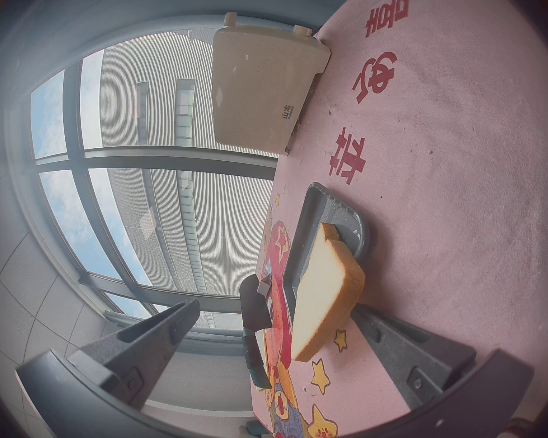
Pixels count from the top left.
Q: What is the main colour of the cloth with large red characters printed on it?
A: The cloth is mainly pink.
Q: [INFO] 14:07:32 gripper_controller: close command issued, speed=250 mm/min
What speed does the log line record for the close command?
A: The log line records a speed of 250 mm/min.
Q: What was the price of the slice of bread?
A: The photo cannot tell.
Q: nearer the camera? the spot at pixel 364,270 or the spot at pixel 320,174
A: The spot at pixel 364,270.
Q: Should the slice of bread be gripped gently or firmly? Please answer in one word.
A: Gently
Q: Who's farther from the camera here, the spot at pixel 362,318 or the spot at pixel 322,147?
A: The spot at pixel 322,147.
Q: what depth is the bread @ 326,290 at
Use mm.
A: Roughly 86 mm.
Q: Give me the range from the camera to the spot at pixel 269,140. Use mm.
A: Roughly 296 mm.
